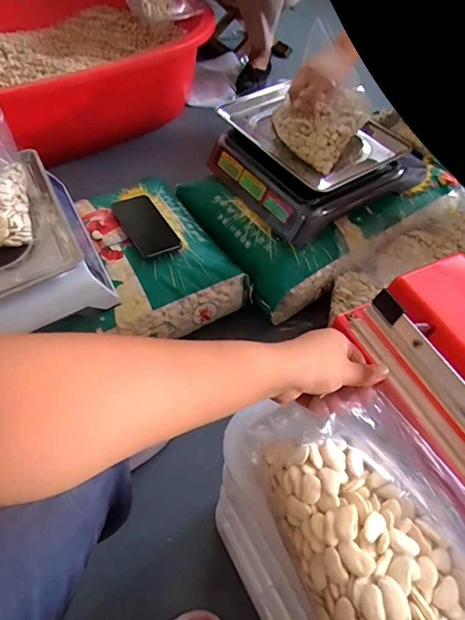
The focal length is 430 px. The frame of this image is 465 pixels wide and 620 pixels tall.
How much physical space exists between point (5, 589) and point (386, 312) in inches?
13.71

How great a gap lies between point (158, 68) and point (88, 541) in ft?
4.079

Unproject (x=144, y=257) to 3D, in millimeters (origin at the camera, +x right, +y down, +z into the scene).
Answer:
(-158, -94, 775)

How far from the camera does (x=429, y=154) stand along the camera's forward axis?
1.037m

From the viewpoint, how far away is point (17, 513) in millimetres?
268

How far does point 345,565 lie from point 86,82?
46.31 inches

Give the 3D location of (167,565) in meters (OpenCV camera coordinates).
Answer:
(-0.095, 0.371, 0.623)

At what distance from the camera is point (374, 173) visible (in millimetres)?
839

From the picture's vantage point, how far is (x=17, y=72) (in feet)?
4.360

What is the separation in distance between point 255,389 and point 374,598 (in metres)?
0.152

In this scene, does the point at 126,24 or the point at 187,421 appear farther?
the point at 126,24

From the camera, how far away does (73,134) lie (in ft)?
3.917

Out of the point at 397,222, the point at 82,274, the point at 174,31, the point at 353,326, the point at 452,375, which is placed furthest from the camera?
the point at 174,31

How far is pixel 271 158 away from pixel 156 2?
769 mm

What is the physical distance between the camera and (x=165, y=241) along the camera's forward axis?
2.591 feet

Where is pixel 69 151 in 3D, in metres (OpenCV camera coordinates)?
(-0.474, -0.461, 1.249)

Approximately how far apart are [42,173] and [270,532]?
0.705 m

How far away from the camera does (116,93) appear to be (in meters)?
1.184

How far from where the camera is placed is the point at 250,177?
0.891 metres

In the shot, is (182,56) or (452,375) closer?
(452,375)

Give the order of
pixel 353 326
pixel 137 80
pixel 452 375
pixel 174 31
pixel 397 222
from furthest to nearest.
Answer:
pixel 174 31 → pixel 137 80 → pixel 397 222 → pixel 353 326 → pixel 452 375

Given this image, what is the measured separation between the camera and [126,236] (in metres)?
0.810

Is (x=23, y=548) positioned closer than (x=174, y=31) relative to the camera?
Yes
